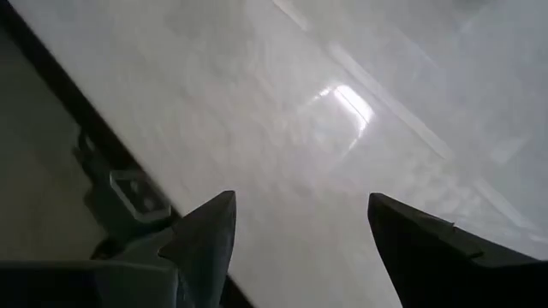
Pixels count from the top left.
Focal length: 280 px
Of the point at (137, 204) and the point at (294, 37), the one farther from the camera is the point at (294, 37).
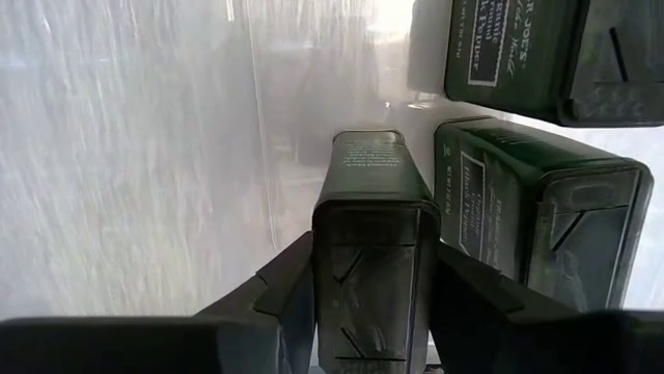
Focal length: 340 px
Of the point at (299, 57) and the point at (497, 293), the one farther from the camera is the point at (299, 57).
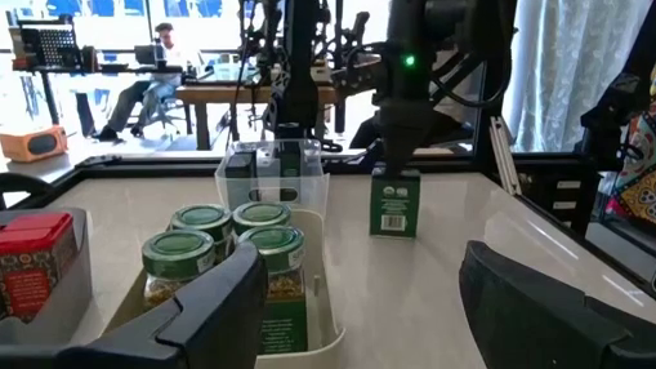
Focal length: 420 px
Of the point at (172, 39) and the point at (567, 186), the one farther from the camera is the point at (172, 39).
